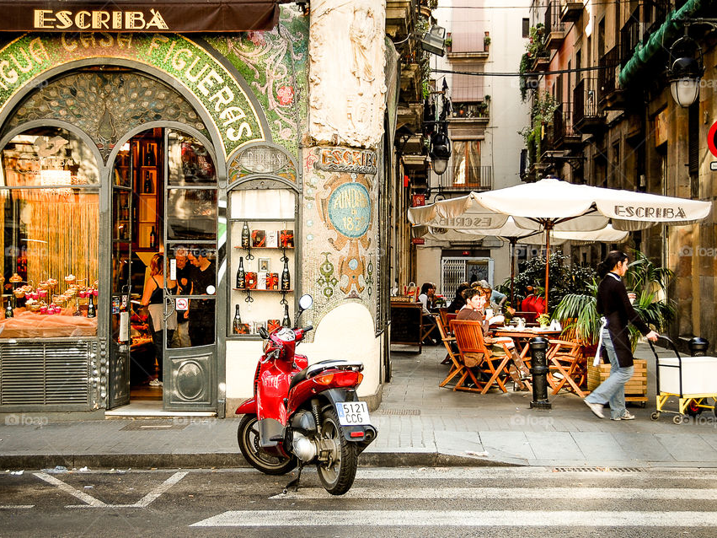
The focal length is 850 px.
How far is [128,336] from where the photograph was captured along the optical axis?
10.5 m

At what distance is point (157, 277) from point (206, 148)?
229 centimetres

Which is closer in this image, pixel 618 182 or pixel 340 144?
pixel 340 144

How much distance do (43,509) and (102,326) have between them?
4000 millimetres

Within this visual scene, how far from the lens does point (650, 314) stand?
10.8 metres

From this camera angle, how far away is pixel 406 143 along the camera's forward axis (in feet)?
68.4

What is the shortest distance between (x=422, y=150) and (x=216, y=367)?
1500 cm

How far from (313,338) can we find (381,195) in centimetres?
270

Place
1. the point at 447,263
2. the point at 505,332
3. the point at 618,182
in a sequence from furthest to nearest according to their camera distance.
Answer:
the point at 447,263 > the point at 618,182 > the point at 505,332

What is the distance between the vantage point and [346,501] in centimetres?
641

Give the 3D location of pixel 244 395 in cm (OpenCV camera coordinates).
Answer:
(-132, 146, 979)

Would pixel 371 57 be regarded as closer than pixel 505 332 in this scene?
Yes

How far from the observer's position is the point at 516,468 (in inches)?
299

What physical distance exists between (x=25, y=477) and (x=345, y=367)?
124 inches

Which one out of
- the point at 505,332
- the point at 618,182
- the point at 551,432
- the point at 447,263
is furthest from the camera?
the point at 447,263

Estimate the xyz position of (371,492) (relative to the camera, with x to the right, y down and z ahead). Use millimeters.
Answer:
(100, 1765, 6717)

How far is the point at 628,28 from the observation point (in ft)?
69.8

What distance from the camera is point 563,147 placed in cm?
3057

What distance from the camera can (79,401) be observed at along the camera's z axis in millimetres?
9894

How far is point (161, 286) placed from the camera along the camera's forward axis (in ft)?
37.5

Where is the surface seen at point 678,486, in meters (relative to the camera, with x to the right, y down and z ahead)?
(2.56, 1.74, 6.82)

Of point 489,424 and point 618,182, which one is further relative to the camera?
point 618,182

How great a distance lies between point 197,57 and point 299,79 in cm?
123
